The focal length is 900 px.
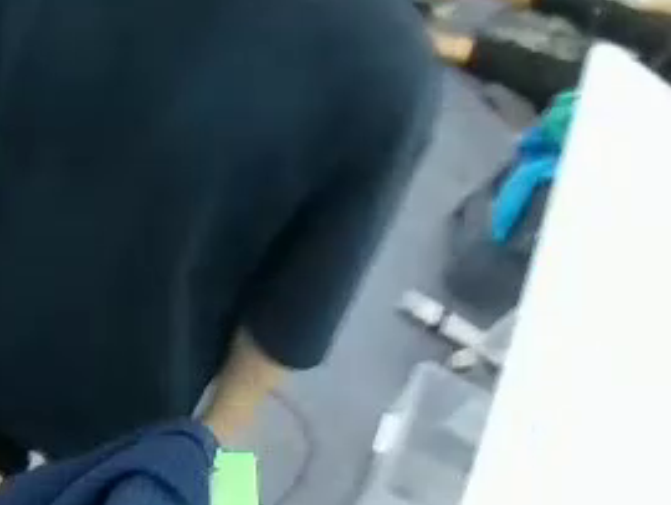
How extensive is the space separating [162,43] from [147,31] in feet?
0.04

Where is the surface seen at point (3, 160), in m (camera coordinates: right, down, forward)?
(-0.272, -0.078, 0.708)

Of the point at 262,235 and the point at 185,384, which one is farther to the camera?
the point at 185,384

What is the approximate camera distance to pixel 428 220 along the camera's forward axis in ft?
8.20

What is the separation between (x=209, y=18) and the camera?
0.59 m

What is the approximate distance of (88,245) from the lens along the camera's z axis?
722 mm

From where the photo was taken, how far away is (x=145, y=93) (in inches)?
24.44

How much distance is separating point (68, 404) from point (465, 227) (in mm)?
1703

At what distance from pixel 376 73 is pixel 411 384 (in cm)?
145.3

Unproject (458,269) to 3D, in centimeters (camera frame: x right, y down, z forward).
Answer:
(32.3, 4.4, 235.7)

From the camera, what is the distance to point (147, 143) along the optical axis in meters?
0.64

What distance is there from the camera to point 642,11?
9.133 ft

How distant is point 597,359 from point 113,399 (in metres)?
0.66

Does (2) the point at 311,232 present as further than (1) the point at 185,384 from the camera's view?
No

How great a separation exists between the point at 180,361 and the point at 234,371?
3.01 inches

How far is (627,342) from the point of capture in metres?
1.23

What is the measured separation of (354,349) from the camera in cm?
215.8

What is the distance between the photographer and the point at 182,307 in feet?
2.45

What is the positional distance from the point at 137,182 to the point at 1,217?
0.17 meters

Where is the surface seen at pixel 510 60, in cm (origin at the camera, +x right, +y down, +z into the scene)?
(56.3, -60.9, 280.9)
